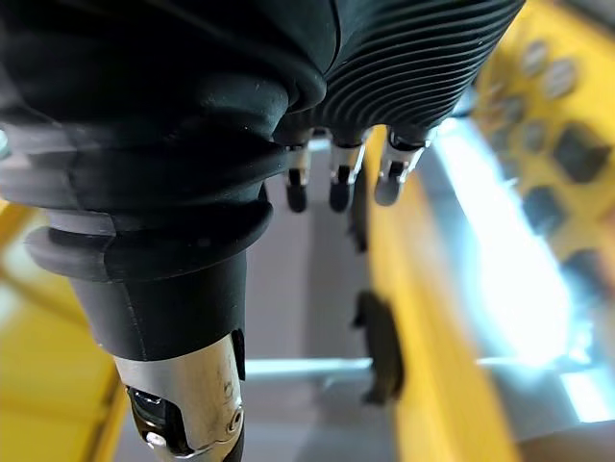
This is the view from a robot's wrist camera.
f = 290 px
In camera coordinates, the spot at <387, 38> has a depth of 7.2 cm.
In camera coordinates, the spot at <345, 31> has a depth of 6.0 cm.
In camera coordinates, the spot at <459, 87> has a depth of 9.2 cm.
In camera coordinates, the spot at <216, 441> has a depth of 9.1 cm.
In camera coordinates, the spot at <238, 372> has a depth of 9.3 cm.
